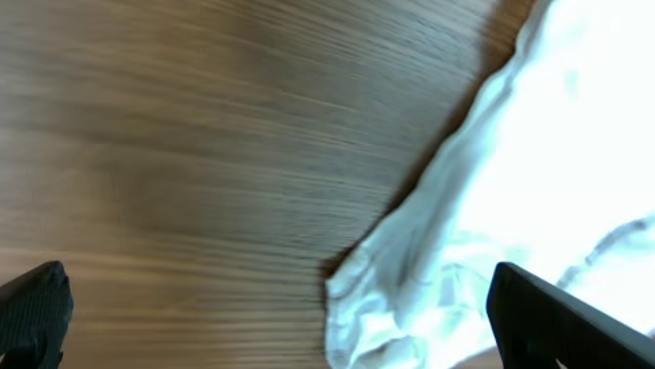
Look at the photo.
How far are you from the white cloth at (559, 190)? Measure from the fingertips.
0.219 meters.
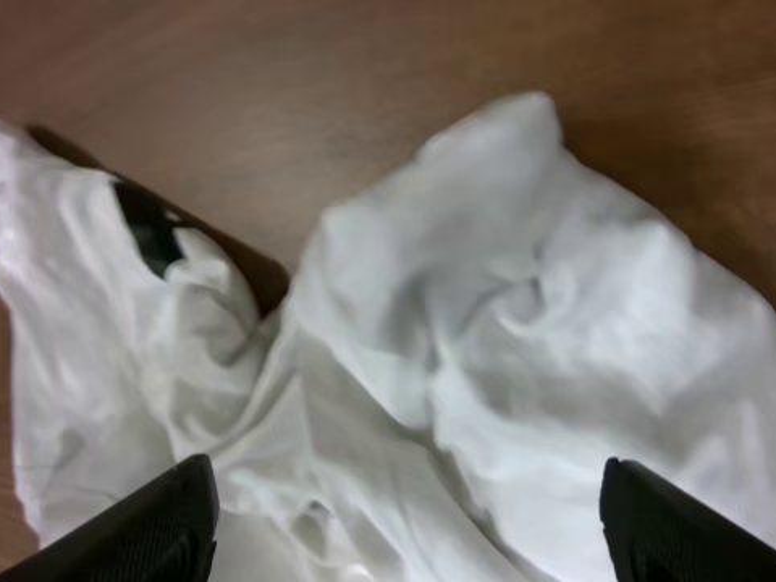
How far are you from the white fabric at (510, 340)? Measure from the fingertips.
0.091 meters.
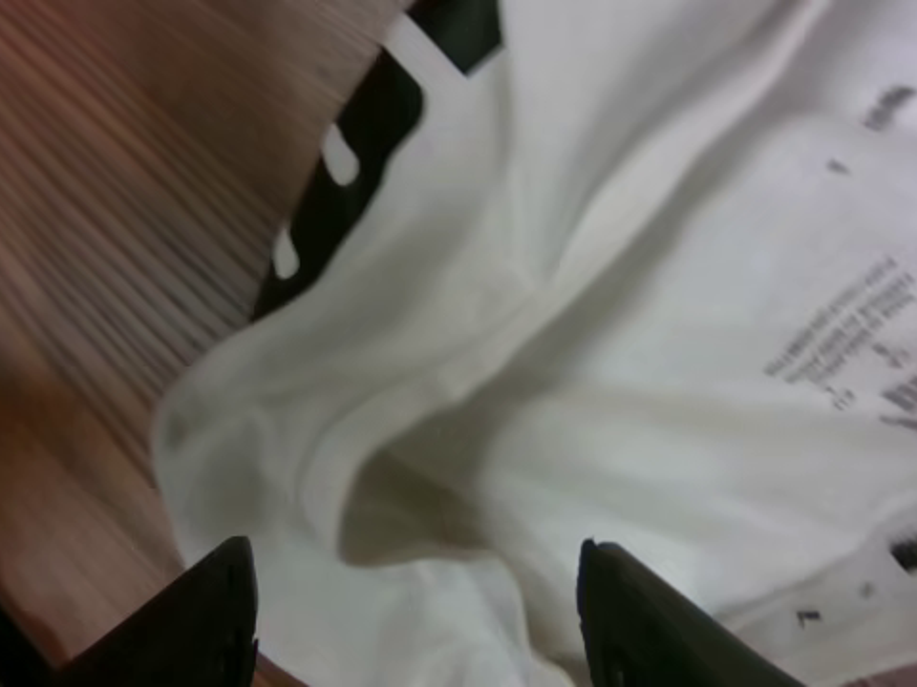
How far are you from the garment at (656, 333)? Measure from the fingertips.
0.064 meters.
